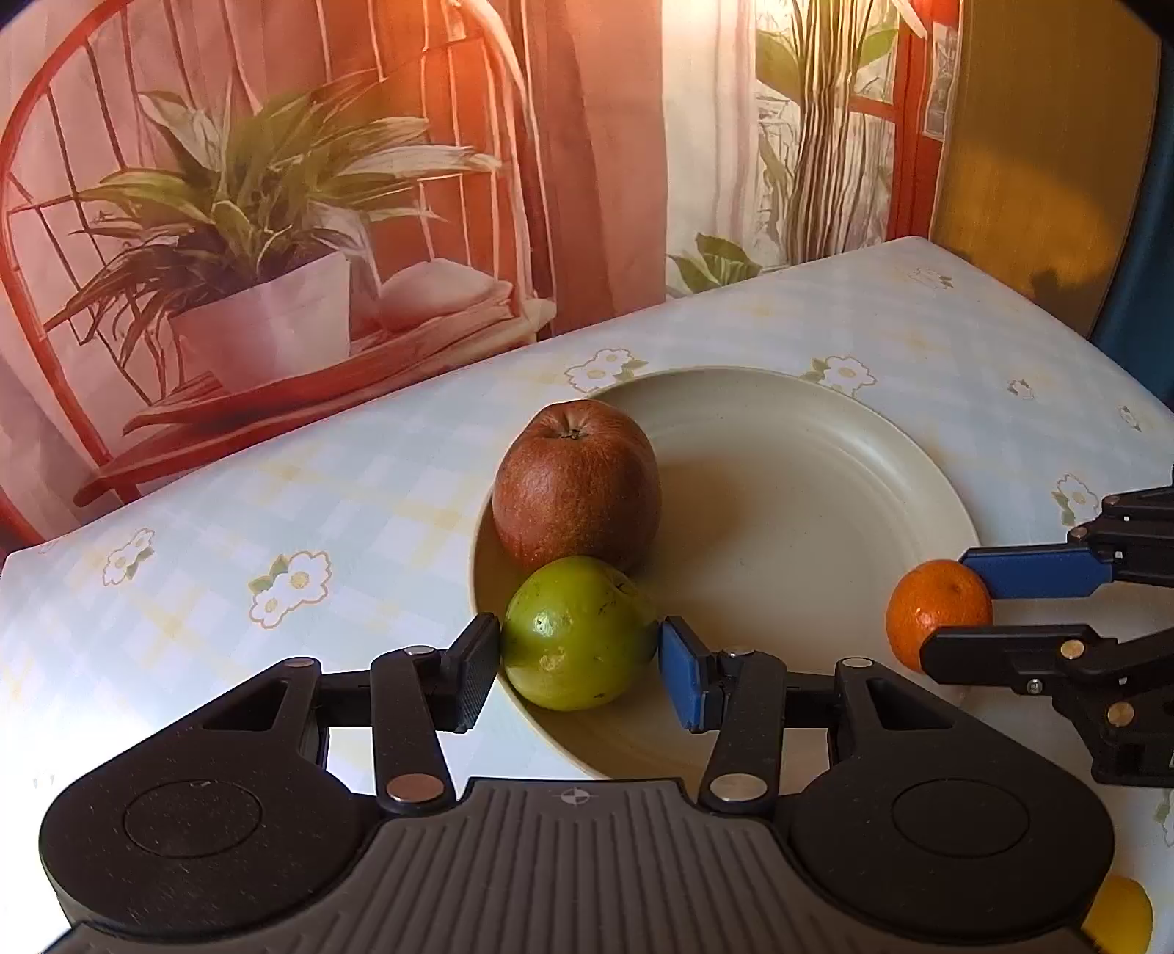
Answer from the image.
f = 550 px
[INFO] distance camera to the green fruit at x=579, y=643 (meters): 0.141
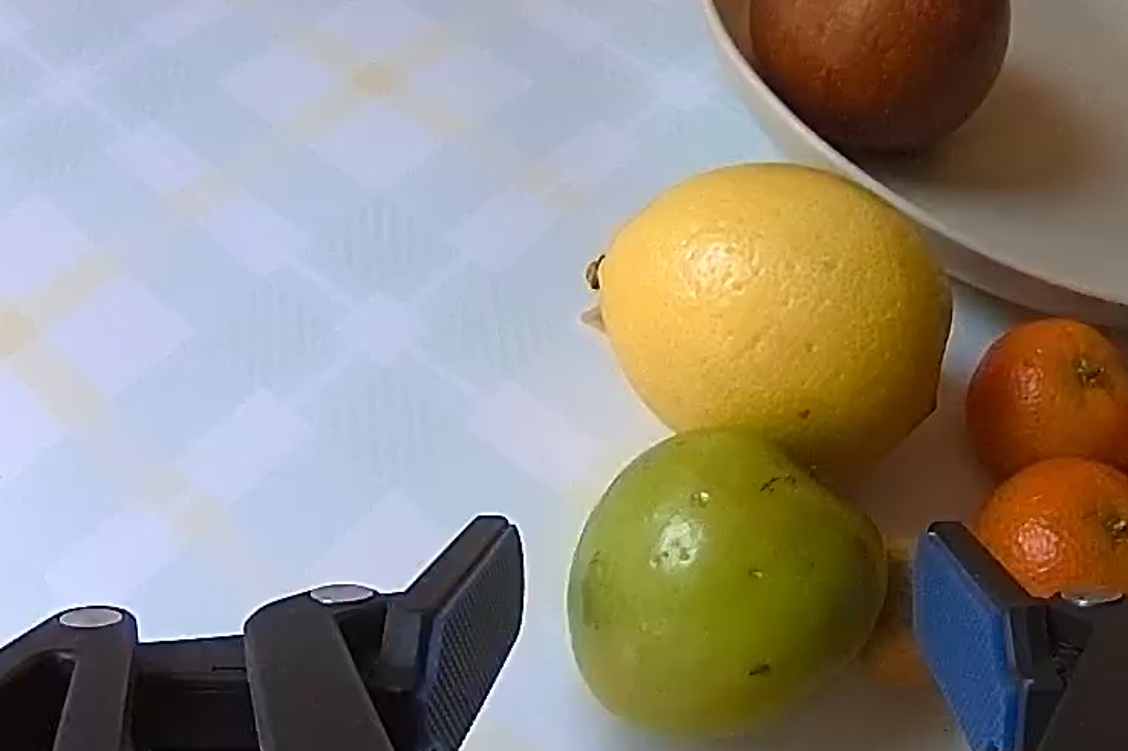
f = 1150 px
[INFO] distance camera to the green fruit at x=721, y=586 (meters): 0.142
